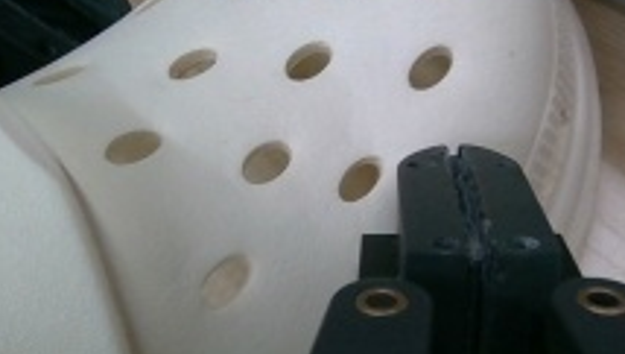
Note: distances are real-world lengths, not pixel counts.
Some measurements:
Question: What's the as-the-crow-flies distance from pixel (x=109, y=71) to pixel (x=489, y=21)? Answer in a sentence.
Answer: The segment joining pixel (x=109, y=71) and pixel (x=489, y=21) has a length of 6.9 centimeters.

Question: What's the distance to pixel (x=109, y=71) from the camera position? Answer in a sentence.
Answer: Looking through the camera, pixel (x=109, y=71) is about 11.9 centimeters away.

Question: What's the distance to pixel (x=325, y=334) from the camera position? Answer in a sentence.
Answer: Pixel (x=325, y=334) lies at roughly 6.5 centimeters from the camera.

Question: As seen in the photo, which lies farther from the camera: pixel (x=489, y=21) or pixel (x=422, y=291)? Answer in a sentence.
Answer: Ranking pixel (x=489, y=21) and pixel (x=422, y=291) by depth, the farther comes out as pixel (x=489, y=21).

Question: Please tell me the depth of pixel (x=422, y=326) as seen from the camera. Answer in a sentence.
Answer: The camera sees pixel (x=422, y=326) at a depth of 6.5 centimeters.

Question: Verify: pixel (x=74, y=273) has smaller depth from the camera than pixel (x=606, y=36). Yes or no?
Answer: yes

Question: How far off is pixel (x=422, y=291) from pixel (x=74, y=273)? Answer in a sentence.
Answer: The Euclidean distance from pixel (x=74, y=273) to pixel (x=422, y=291) measures 4.3 centimeters.

